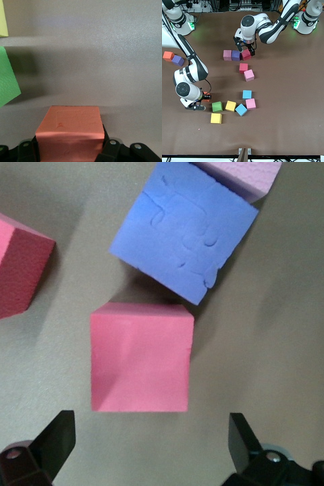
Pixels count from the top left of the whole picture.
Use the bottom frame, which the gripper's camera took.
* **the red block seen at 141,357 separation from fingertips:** 0.05 m
